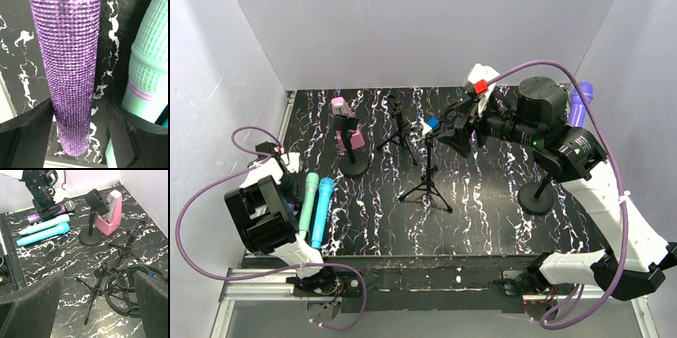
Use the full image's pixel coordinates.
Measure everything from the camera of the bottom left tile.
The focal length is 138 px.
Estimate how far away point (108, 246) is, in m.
0.660
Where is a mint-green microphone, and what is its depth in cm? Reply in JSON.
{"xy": [45, 226], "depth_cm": 63.0}
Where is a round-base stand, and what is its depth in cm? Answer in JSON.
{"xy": [91, 236], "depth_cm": 65.4}
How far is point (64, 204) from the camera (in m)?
0.684
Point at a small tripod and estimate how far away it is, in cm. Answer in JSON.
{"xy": [129, 240], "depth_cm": 47.8}
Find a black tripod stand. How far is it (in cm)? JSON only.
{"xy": [103, 275], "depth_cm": 27.6}
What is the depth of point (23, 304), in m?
0.071
